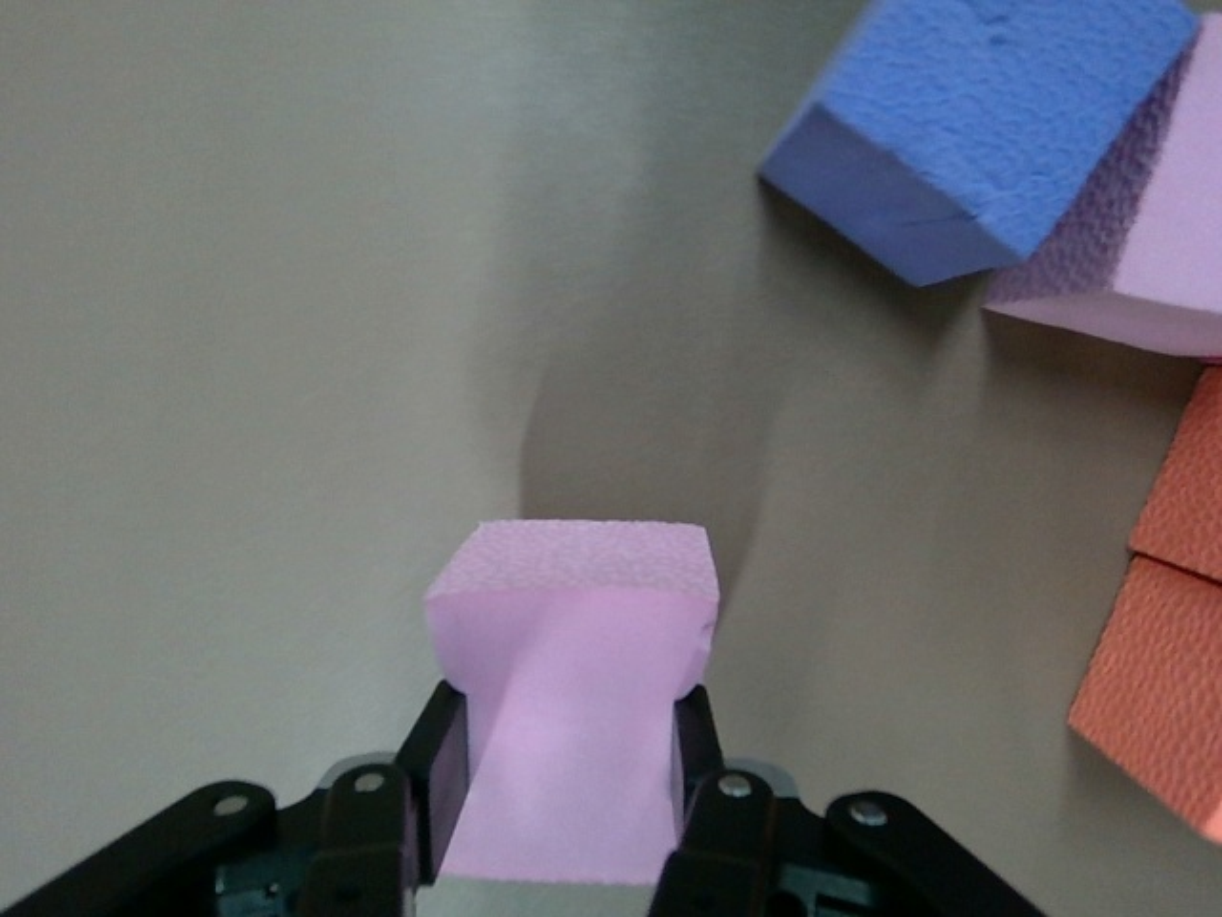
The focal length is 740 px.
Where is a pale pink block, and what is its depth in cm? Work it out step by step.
Location: (569, 629)
Edge pixels: (566, 882), (573, 521)
Size in the image = √((573 - 566)² + (882 - 521)²) = 361 px
Real size ≈ 7.7 cm
Depth = focal length · real size / size in the image = 740 · 7.7 / 361 = 15.8 cm
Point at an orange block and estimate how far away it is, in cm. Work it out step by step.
Location: (1148, 705)
Edge pixels: (1145, 558), (1145, 788)
Size in the image = 788 - 558 = 230 px
Real size ≈ 6.7 cm
Depth = focal length · real size / size in the image = 740 · 6.7 / 230 = 21.6 cm
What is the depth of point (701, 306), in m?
0.222
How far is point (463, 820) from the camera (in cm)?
15.2
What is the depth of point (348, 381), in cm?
22.6
